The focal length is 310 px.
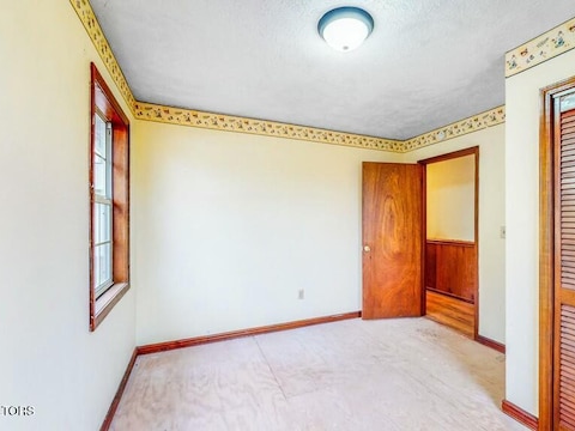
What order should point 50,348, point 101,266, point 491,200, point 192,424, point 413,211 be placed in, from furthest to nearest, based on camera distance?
point 413,211 → point 491,200 → point 101,266 → point 192,424 → point 50,348

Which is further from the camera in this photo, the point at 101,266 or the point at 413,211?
the point at 413,211

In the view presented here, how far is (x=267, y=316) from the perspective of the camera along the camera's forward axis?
3385 mm

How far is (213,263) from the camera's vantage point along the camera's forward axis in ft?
10.5

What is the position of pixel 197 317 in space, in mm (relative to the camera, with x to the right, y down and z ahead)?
(-857, 998, 3152)

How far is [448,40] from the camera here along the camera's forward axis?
5.55 ft

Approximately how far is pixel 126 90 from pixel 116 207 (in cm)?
93

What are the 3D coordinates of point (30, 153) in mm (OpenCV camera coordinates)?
(-847, -207, 1151)

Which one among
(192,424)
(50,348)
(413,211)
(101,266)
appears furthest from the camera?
(413,211)

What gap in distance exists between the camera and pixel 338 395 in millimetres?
2157

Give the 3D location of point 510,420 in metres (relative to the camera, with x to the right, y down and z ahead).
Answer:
(1.38, 1.27, 1.76)

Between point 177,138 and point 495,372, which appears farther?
point 177,138

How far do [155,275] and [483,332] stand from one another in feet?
10.6

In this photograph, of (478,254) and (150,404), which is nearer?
(150,404)

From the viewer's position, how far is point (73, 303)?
59.1 inches

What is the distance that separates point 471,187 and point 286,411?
13.0 feet

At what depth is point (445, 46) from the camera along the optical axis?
1.75 metres

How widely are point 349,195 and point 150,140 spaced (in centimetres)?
218

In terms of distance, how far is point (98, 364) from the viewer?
1.86 meters

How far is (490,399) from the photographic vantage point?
1972 millimetres

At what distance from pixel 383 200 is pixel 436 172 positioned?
198 centimetres

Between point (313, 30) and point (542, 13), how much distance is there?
3.89 ft

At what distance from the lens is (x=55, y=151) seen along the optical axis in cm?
134
